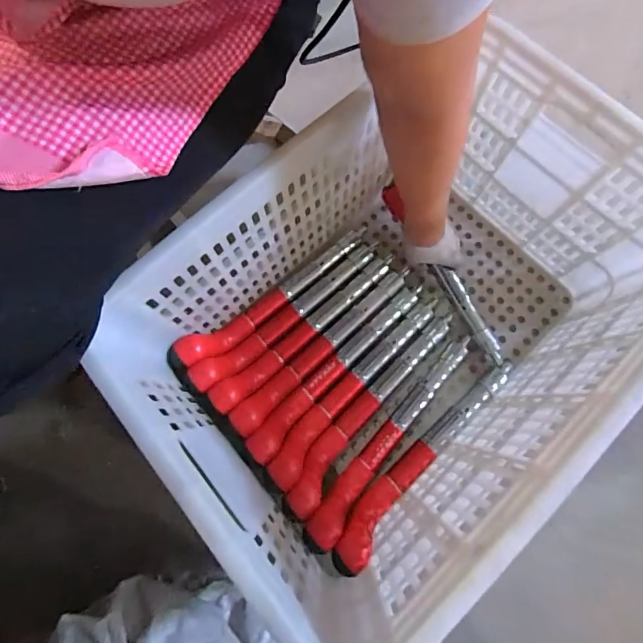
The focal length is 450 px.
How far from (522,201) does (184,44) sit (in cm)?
48.0

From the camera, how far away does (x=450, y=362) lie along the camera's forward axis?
641 millimetres

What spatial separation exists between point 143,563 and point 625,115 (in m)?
0.737

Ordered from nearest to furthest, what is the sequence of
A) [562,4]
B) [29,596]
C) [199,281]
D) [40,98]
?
[40,98]
[199,281]
[29,596]
[562,4]

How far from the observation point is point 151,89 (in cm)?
27.9

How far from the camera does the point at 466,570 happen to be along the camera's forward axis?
13.60 inches

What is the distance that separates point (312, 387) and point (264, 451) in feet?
0.386

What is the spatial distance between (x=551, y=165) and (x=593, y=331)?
0.200 meters

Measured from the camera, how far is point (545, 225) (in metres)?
0.609

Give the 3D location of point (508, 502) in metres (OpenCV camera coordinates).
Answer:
(0.142, 0.134, 0.369)

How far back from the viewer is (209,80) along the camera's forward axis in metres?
0.299

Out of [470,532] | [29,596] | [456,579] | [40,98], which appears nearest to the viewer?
[40,98]

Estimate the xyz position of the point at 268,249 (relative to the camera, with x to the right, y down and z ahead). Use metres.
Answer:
(-0.065, -0.091, 0.538)

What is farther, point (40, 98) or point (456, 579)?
point (456, 579)

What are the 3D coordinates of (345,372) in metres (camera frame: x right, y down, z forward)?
(0.032, 0.065, 0.631)

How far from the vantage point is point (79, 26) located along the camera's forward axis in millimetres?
263

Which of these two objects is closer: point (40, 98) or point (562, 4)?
point (40, 98)

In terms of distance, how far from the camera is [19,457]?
64.9 centimetres

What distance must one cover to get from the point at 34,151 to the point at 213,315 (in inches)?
13.75

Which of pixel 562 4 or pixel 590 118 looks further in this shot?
pixel 562 4

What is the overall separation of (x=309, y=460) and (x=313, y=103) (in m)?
0.643

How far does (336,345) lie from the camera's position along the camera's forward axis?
2.089 feet

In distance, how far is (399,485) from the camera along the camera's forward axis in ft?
1.968
